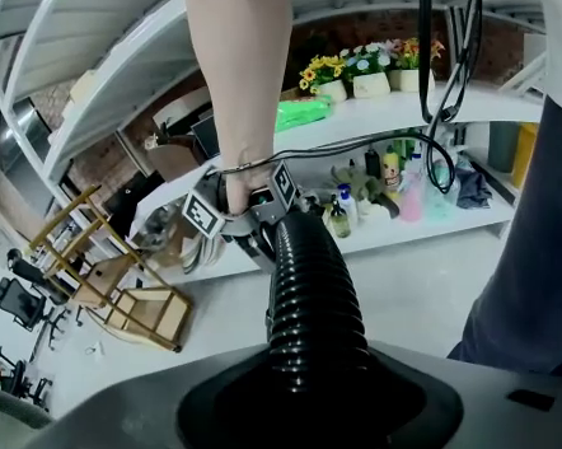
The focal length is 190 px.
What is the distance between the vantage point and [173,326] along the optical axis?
865mm

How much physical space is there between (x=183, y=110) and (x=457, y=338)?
4.442 feet

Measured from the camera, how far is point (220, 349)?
2.482ft

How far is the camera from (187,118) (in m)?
0.792

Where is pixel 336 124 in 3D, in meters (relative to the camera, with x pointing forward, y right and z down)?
(0.447, 0.129, -0.254)

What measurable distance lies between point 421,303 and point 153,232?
127.5cm

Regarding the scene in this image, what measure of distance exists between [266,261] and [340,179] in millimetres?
841

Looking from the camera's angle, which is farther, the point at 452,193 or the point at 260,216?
the point at 452,193

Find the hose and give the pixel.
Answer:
[310, 307]

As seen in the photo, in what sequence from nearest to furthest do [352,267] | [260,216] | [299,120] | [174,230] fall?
[260,216] → [299,120] → [352,267] → [174,230]

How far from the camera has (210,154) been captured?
602 mm

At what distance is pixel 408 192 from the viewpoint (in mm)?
586

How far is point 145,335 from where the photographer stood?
0.732 metres

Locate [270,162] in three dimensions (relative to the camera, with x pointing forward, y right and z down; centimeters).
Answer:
(24.8, -1.5, -8.0)

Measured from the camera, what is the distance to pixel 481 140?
2.372 ft

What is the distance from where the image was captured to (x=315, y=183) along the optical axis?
3.514 feet

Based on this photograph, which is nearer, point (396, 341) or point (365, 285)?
point (396, 341)

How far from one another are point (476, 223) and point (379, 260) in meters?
0.436
